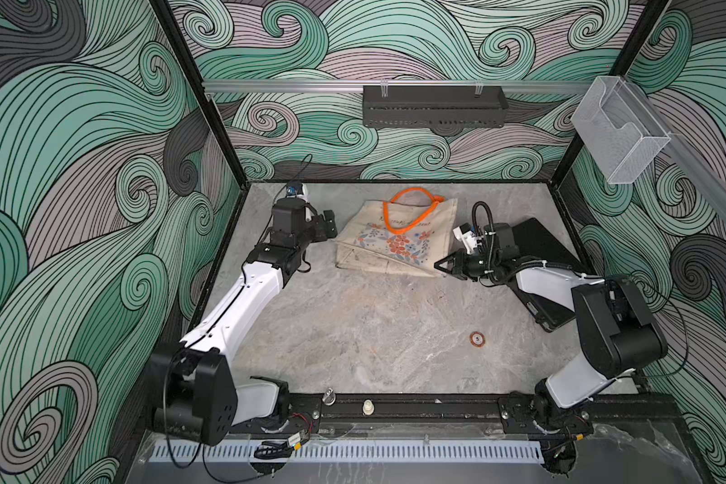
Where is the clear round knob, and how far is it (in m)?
(330, 398), 0.752 m
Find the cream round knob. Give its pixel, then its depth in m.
(369, 408), 0.726 m
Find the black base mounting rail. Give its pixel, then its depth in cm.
(316, 409), 75.5 cm
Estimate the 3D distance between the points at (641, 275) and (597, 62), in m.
0.600
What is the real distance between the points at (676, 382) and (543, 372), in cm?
29.4
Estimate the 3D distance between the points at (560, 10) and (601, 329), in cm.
78.1
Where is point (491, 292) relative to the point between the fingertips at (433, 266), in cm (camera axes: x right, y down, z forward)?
17.3, 8.5, 4.5
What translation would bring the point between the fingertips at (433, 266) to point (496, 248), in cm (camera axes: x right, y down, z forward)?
12.0, -6.7, -15.3
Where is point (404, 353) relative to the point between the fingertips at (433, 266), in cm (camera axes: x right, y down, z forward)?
-8.5, 21.2, -6.2
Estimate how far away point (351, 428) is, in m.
0.734
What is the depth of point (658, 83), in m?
0.818
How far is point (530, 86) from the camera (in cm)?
97.1
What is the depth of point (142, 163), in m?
0.770
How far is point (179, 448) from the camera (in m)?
0.711
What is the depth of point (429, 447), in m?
0.712
